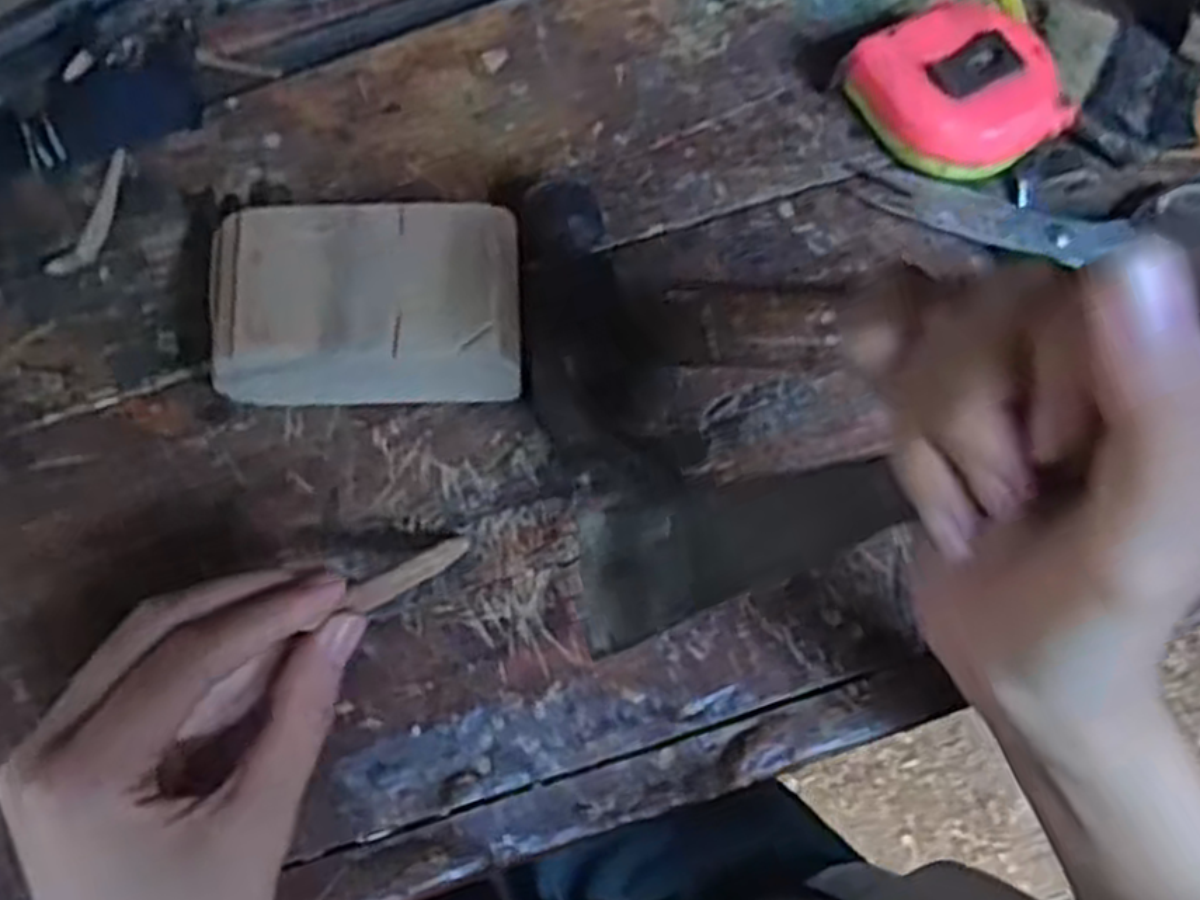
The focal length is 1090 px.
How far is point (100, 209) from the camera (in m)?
0.403
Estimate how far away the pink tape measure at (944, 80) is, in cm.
41.8
